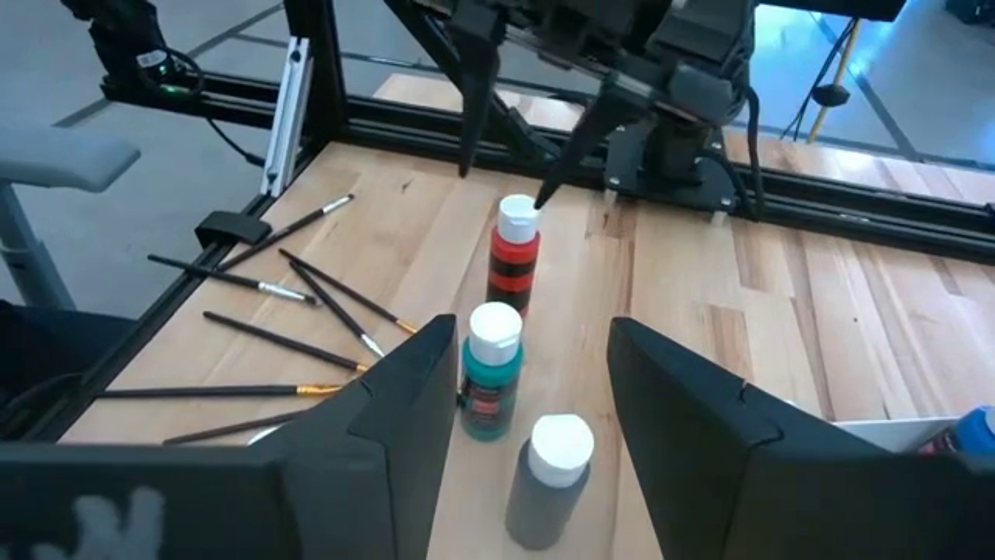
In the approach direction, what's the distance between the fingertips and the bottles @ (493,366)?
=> about 0.140 m
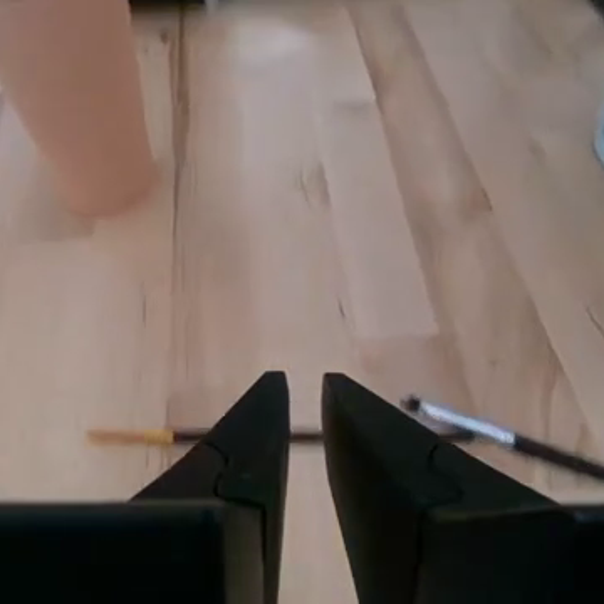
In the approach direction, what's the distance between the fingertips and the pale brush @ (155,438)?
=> about 0.111 m
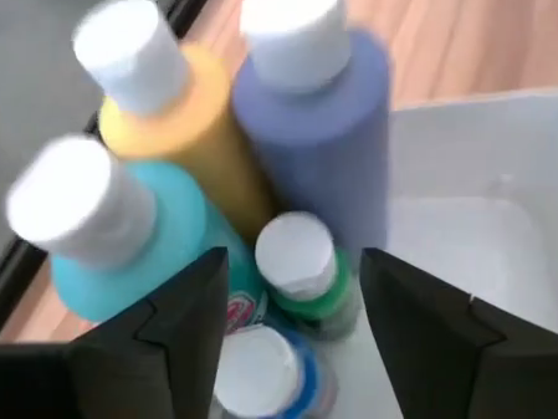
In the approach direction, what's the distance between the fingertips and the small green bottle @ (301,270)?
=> about 0.017 m
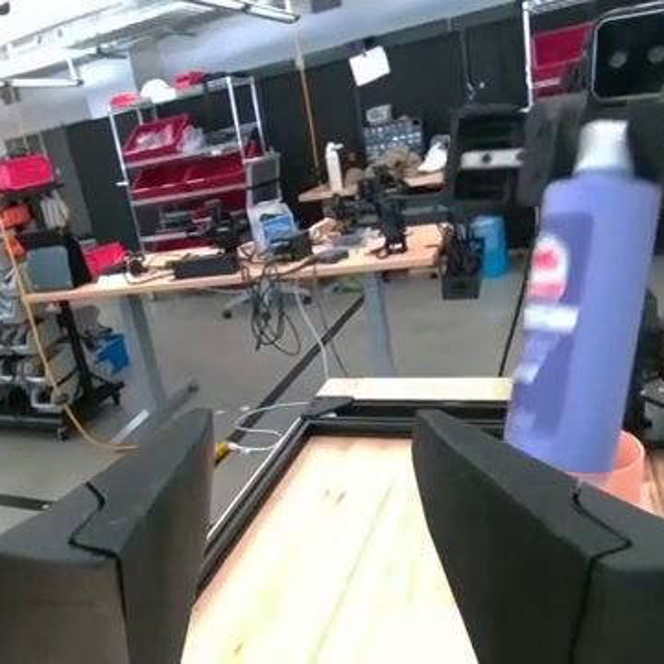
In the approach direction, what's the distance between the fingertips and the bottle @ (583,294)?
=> about 0.144 m
